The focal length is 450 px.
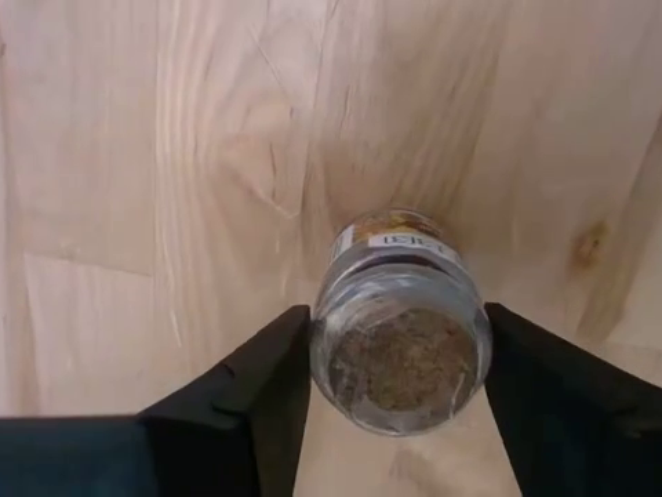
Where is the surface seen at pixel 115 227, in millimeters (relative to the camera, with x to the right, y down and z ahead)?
(-67, -7, 142)

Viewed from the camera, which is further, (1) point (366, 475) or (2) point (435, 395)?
(1) point (366, 475)

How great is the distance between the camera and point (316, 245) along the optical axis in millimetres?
136

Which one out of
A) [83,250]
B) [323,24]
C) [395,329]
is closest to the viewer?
[395,329]

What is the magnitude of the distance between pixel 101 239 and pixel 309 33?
0.295 feet

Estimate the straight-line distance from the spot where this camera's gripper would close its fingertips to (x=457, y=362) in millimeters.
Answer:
24

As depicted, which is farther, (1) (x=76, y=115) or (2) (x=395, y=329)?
(1) (x=76, y=115)

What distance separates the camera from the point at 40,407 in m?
0.171

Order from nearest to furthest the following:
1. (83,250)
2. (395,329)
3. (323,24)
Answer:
1. (395,329)
2. (323,24)
3. (83,250)

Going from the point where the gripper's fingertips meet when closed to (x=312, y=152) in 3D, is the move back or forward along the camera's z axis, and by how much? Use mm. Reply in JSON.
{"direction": "forward", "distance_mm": 18}

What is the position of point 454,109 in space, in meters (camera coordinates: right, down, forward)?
(0.033, -0.037, 0.119)

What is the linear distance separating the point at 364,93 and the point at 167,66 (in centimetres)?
5.4

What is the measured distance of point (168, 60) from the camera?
123mm

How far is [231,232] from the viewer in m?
0.138

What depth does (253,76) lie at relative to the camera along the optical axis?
12.2 centimetres

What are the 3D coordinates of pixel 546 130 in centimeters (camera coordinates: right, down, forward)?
(5.8, -3.2, 11.8)

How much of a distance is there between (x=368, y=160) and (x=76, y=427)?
0.103 metres

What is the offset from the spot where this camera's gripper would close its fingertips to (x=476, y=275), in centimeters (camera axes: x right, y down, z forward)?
(3.0, -1.2, 2.5)

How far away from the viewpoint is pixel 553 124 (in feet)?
0.383

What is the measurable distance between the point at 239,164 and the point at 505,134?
0.246 feet

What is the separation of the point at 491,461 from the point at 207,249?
12.4 cm

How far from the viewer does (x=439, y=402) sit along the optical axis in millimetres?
90

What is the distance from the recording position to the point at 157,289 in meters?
0.148

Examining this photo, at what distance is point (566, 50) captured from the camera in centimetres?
11.1

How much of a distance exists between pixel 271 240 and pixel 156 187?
3.8 cm

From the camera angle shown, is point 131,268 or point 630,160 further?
point 131,268

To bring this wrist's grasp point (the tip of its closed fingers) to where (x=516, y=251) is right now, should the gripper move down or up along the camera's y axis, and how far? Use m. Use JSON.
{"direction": "up", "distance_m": 0.019}
